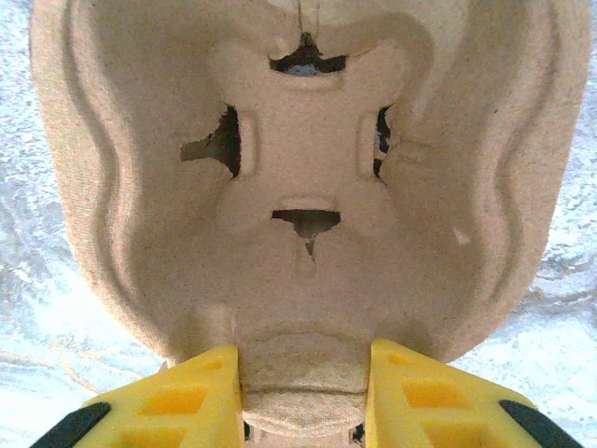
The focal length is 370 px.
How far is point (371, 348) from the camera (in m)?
0.085
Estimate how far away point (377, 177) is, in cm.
13.0
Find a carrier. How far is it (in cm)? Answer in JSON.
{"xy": [308, 177], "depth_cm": 13.1}
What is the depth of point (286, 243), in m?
0.113
